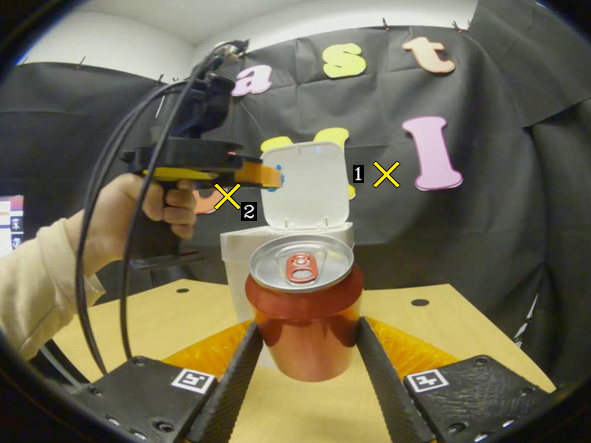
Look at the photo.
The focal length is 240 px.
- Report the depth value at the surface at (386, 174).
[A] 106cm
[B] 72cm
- [B] 72cm
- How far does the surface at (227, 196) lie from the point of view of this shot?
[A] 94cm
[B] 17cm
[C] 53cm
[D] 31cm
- [A] 94cm
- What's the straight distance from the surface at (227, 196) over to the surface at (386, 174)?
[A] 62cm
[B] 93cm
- [A] 62cm
